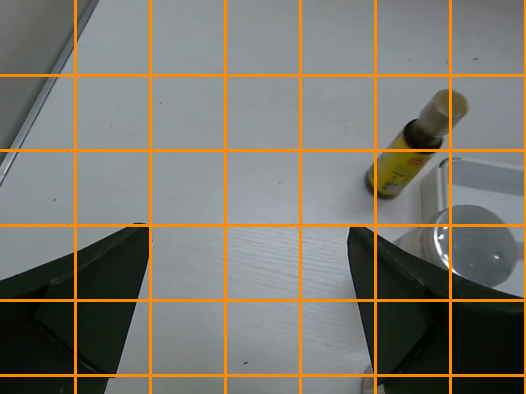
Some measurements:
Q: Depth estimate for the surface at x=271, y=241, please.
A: 380mm
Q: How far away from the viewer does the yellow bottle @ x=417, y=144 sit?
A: 311mm
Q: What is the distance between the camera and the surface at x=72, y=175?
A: 397mm
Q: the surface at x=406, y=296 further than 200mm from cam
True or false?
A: False
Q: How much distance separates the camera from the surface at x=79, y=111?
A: 429mm
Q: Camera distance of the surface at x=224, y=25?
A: 496mm
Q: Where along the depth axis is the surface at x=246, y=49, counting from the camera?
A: 480mm
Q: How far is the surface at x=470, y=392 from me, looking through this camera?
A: 67mm
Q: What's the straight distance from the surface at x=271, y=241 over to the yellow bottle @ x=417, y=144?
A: 171mm
